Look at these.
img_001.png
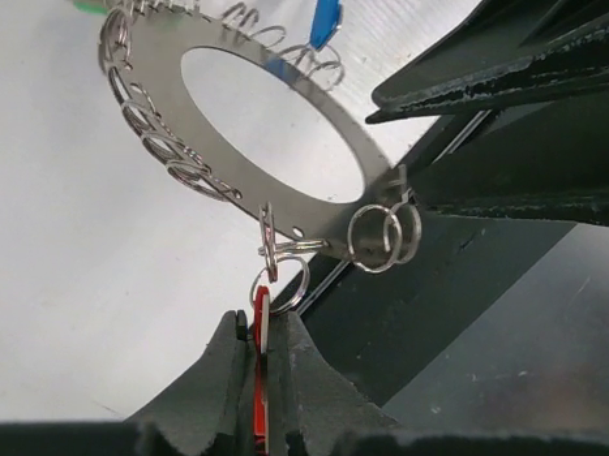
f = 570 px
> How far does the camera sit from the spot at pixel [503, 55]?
12.8 centimeters
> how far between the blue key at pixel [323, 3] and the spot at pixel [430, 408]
37.8 centimeters
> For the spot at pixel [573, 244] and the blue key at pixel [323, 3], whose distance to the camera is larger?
The spot at pixel [573, 244]
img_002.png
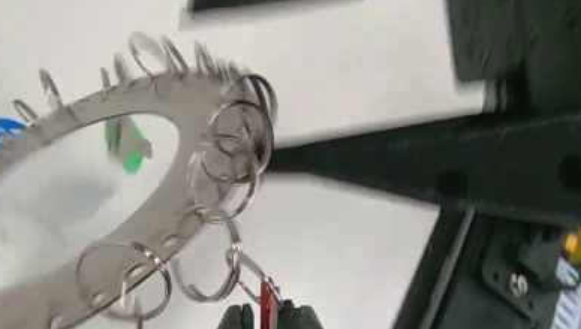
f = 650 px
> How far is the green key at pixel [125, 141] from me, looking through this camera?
37.6 centimeters
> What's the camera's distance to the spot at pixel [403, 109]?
49.5 centimeters
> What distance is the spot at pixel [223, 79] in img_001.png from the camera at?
35.4 centimeters
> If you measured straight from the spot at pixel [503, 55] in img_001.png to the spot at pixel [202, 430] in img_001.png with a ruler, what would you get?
10.3 centimeters
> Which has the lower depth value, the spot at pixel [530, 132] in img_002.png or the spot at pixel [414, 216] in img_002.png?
The spot at pixel [530, 132] in img_002.png
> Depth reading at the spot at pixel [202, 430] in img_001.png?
7.0 centimeters
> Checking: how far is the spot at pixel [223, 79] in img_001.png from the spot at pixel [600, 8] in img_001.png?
26.2 centimeters
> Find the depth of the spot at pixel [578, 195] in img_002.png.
12.6 centimeters
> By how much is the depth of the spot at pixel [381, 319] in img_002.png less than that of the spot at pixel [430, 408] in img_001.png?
11.2 centimeters
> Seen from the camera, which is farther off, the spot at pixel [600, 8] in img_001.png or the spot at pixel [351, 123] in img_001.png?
The spot at pixel [351, 123] in img_001.png
